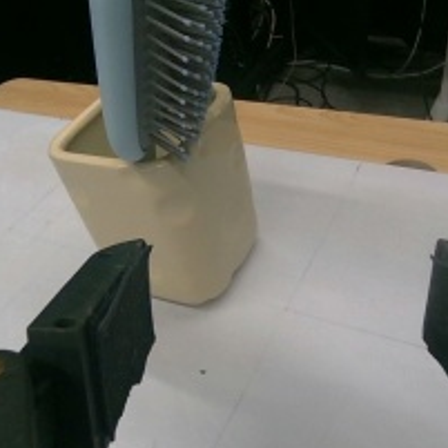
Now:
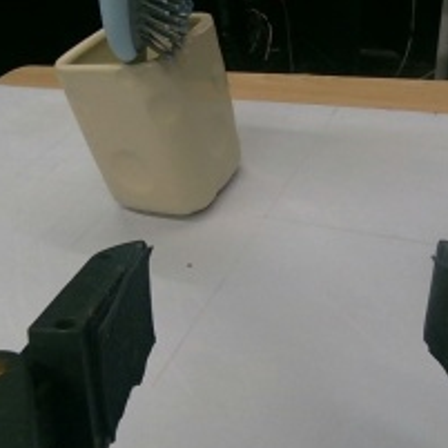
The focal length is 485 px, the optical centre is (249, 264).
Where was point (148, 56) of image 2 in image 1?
[157, 155]
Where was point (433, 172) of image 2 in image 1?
out of view
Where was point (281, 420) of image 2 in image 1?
out of view
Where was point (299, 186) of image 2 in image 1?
[323, 268]
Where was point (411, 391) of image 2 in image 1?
out of view
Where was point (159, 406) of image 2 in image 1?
out of view
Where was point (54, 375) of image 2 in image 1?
on the gripper
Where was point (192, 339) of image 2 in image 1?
out of view
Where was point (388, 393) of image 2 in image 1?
out of view
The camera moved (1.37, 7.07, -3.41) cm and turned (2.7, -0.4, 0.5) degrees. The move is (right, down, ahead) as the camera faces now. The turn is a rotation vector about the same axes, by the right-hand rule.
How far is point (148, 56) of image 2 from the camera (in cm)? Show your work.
In image 1: (157, 155)
Lens distortion: small
With the camera's turn undone = (157, 155) rotated by (-2.7, 0.4, -0.5) degrees = (161, 180)
Parallax in y = 180 − 56 = 124 px
Pixels from centre = 180 − 264 = -84 px
Depth = (focal length × move down − pixels from centre × move ahead) / parallax = (485 × 7.07 − (-84) × (-3.41)) / 124 = (3428.95 − 286.44) / 124 = 3142.51 / 124 = 25.3 cm
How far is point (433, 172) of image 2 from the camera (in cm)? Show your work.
In image 1: out of view, so can't triangulate
Estimated depth ≈ 32.1 cm
